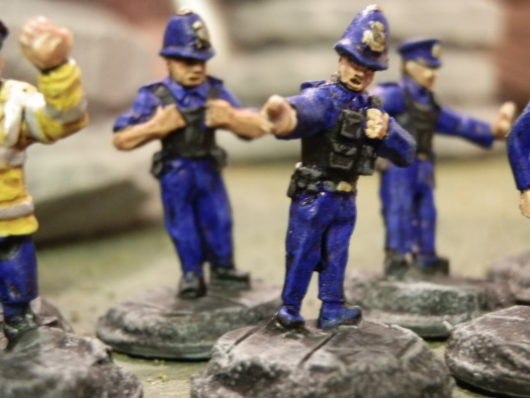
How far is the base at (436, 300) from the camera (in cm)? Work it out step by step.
Endpoints: (344, 294), (509, 304)
Actual size ≈ 2.3 cm
Size in pixels = √((509 - 344)² + (304 - 294)²) = 165 px
Focal length ≈ 930 px
Distance = focal length · actual size / size in pixels = 930 · 2.3 / 165 = 13.0 cm
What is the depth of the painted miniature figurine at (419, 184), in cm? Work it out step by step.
Endpoints: (436, 39), (388, 275)
Actual size ≈ 3.3 cm
Size in pixels = √((436 - 388)² + (275 - 39)²) = 241 px
Distance = focal length · actual size / size in pixels = 930 · 3.3 / 241 = 12.7 cm
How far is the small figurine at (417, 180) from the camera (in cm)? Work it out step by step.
Endpoints: (436, 39), (388, 275)
Actual size ≈ 3.3 cm
Size in pixels = √((436 - 388)² + (275 - 39)²) = 241 px
Distance = focal length · actual size / size in pixels = 930 · 3.3 / 241 = 12.7 cm
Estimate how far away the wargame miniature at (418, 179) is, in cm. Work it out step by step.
Endpoints: (433, 38), (447, 274)
Actual size ≈ 3.2 cm
Size in pixels = √((447 - 433)² + (274 - 38)²) = 236 px
Distance = focal length · actual size / size in pixels = 930 · 3.2 / 236 = 12.6 cm
